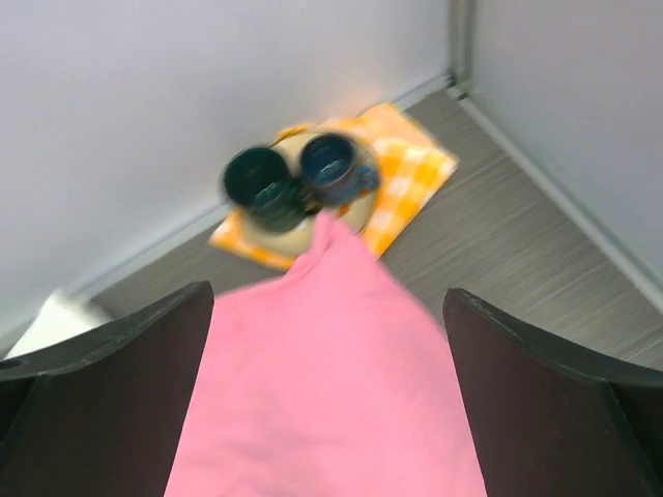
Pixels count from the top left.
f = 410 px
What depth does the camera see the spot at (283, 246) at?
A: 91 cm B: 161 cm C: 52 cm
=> C
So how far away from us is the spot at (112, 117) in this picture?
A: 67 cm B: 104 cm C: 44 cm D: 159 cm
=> C
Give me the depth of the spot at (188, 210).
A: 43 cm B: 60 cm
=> B
